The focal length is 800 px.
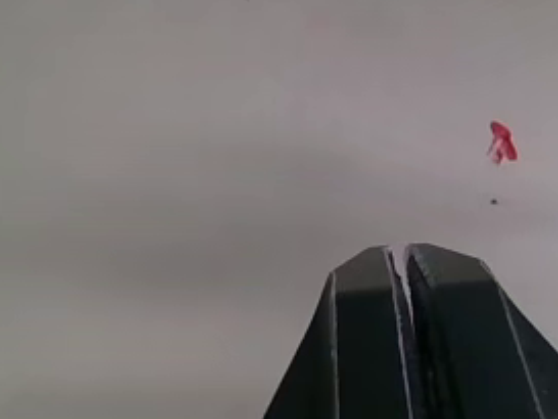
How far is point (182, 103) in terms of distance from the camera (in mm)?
191

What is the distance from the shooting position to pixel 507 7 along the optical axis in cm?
24.0

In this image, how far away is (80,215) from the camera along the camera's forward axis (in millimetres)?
172

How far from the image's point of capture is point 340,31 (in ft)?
0.708

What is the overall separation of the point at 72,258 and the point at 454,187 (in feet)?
0.339

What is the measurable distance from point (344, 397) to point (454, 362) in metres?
0.010

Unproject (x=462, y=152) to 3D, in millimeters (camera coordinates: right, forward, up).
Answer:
(51, 220, 16)

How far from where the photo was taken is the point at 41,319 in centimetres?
16.3

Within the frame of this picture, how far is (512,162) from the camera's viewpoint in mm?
225

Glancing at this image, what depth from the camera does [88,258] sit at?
0.170 m

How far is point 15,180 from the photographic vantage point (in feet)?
0.558

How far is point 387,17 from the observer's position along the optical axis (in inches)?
8.77

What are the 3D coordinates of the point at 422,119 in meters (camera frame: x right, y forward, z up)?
(0.039, 0.218, 0.025)

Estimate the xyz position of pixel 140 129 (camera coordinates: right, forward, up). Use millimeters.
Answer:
(-31, 184, 18)
